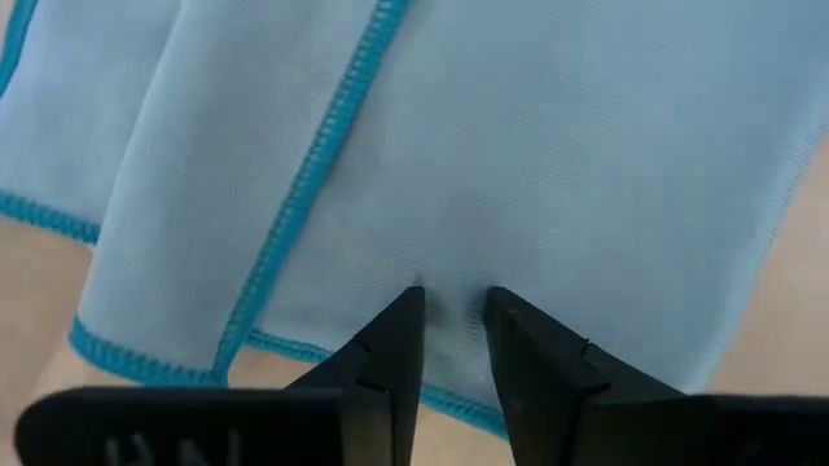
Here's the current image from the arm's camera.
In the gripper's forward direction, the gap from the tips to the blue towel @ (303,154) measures 6 mm.
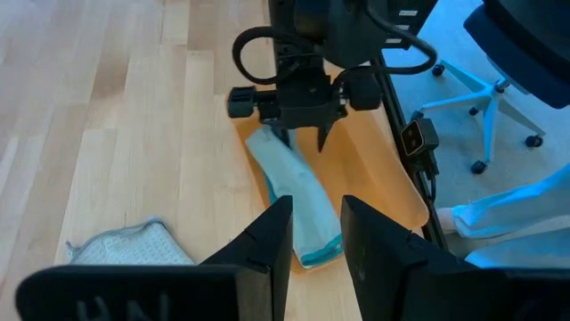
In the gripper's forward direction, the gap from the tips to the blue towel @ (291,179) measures 239 mm.
